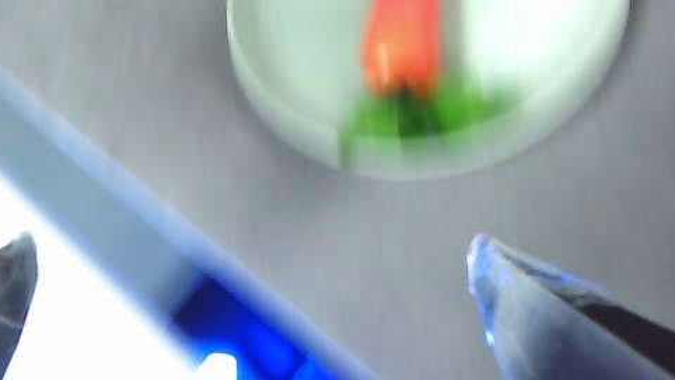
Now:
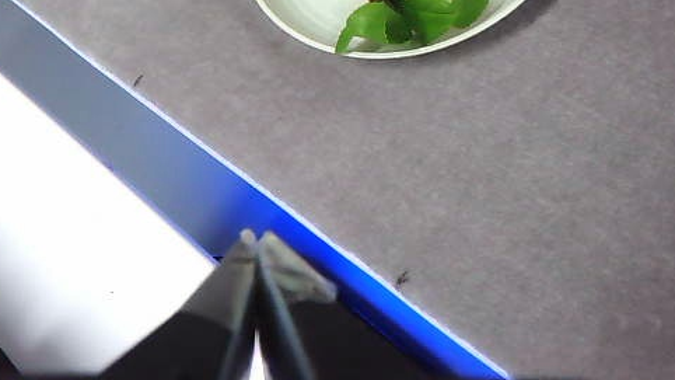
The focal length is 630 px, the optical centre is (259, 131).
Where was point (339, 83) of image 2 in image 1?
[341, 180]
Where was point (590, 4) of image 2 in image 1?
[635, 106]
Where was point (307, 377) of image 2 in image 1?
on the gripper
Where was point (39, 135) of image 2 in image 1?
[2, 218]
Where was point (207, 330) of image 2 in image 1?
on the gripper
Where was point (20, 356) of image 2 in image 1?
out of view
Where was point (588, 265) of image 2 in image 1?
out of view
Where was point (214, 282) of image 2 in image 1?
on the gripper
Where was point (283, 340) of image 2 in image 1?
on the gripper
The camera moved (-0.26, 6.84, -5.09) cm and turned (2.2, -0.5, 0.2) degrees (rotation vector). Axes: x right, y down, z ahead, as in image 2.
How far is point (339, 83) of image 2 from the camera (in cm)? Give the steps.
Same point in image 1: (341, 180)
Lens distortion: small
Corrected for the turn = (341, 180) rotated by (-2.2, 0.5, -0.2) degrees = (347, 204)
Shift in y = 204 - 83 = 121 px
Pixels from centre = 204 - 131 = 73 px
Depth = (focal length * move down - pixels from centre * move ahead) / shift = (630 * 6.84 - 73 * (-5.09)) / 121 = (4309.2 - (-371.57)) / 121 = 4680.77 / 121 = 38.7 cm
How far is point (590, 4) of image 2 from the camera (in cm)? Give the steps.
Same point in image 1: (635, 106)
Lens distortion: small
Corrected for the turn = (635, 106) rotated by (-2.2, 0.5, -0.2) degrees = (642, 129)
Shift in y = 129 - 4 = 125 px
Pixels from centre = 129 - 131 = -2 px
Depth = (focal length * move down - pixels from centre * move ahead) / shift = (630 * 6.84 - (-2) * (-5.09)) / 125 = (4309.2 - 10.18) / 125 = 4299.02 / 125 = 34.4 cm
